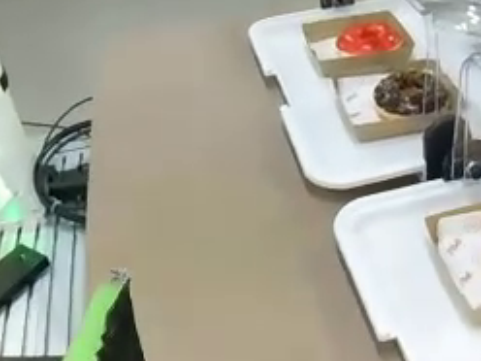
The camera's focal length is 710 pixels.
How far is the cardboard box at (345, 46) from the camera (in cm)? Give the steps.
Real span: about 14.4 cm
Edge pixels: (310, 52), (411, 37)
Span in the image = sqrt((411 - 310)^2 + (52 - 37)^2) = 102 px
Depth = focal length * real span / span in the image = 710 * 14.4 / 102 = 100.2 cm
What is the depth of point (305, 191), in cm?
71.5
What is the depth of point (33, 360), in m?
0.71
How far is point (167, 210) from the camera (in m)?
0.73
